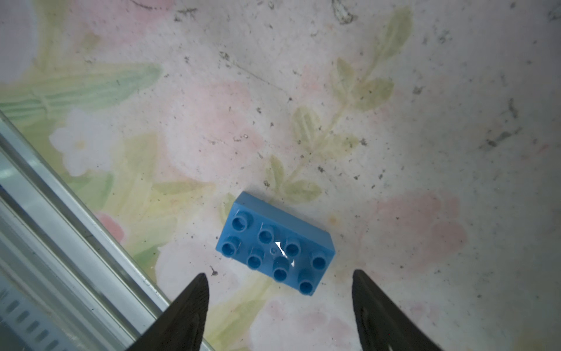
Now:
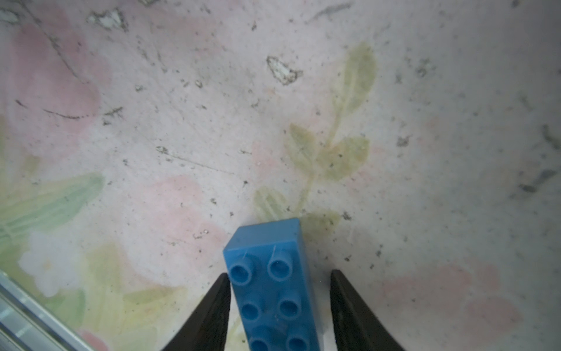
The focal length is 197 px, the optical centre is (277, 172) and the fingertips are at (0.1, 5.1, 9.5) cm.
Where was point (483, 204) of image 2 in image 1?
[461, 149]
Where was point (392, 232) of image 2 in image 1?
[394, 161]
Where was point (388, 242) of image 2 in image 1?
[389, 168]
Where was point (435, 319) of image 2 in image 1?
[409, 235]
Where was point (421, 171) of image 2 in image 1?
[425, 116]
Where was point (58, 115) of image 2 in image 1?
[131, 1]
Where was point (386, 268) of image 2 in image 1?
[383, 190]
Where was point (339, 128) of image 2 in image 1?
[374, 69]
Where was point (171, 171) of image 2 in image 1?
[228, 77]
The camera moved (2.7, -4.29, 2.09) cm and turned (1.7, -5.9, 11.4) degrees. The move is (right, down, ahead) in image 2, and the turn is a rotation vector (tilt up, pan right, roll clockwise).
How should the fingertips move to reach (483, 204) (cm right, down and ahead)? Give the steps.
Same point in image 1: (461, 149)
Lens distortion: small
With the camera's turn undone = (461, 149) rotated by (-1.7, 5.9, -11.4) degrees = (493, 111)
Parallax in y = 111 - 204 = -93 px
Pixels from centre = 111 - 172 = -61 px
Depth = (focal length × move down - pixels from centre × move ahead) / parallax = (197 × (-4.29) - (-61) × 2.09) / (-93) = (-845.13 - (-127.49)) / (-93) = -717.64 / (-93) = 7.7 cm
Right of the camera = (x - centre x) × depth / focal length = (483 - 277) × 7.7 / 197 = 8.1 cm
Down from the camera = (y - centre y) × depth / focal length = (204 - 172) × 7.7 / 197 = 1.3 cm
From the fingertips = (right, down, depth) - fingertips = (8.1, 1.3, 7.7) - (0.1, 5.1, 9.5) = (8.0, -3.8, -1.8) cm
Is that point where the fingertips would close? no
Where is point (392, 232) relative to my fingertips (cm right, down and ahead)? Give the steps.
Same point in image 1: (394, 161)
Lens distortion: small
With the camera's turn undone = (394, 161) rotated by (-1.7, 5.9, -11.4) degrees = (418, 140)
Parallax in y = 140 - 232 = -92 px
Pixels from centre = 140 - 172 = -32 px
Depth = (focal length × move down - pixels from centre × move ahead) / parallax = (197 × (-4.29) - (-32) × 2.09) / (-92) = (-845.13 - (-66.88)) / (-92) = -778.25 / (-92) = 8.5 cm
Right of the camera ≈ 4.9 cm
Down from the camera ≈ 2.4 cm
From the fingertips = (right, down, depth) - fingertips = (4.9, 2.4, 8.5) - (0.1, 5.1, 9.5) = (4.8, -2.7, -1.0) cm
Is that point where the fingertips would close? no
